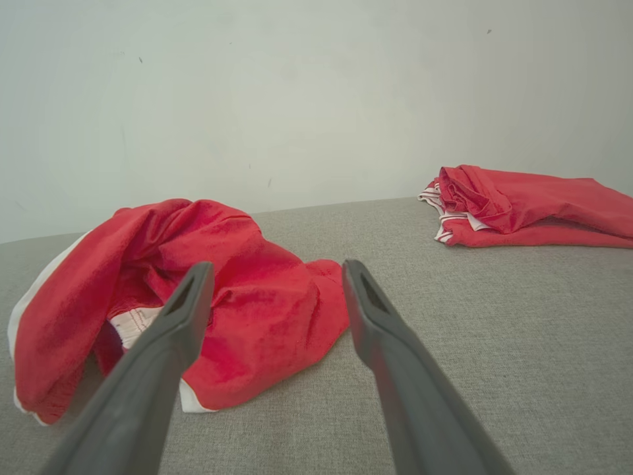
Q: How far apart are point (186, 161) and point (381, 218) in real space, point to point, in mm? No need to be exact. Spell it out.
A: four hundred nineteen millimetres
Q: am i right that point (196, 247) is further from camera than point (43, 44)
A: no
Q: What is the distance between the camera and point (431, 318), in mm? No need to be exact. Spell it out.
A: two hundred forty-four millimetres
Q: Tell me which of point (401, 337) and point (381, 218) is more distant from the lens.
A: point (381, 218)
